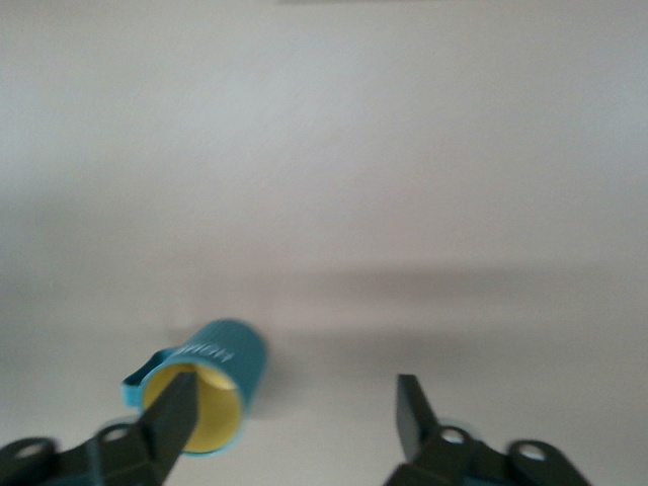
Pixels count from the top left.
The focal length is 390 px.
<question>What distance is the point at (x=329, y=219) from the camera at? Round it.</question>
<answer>Somewhere near 36 centimeters.</answer>
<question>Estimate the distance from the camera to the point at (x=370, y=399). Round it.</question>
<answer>It's about 39 centimeters away.</answer>
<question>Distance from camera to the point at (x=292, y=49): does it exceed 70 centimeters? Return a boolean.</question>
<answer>false</answer>
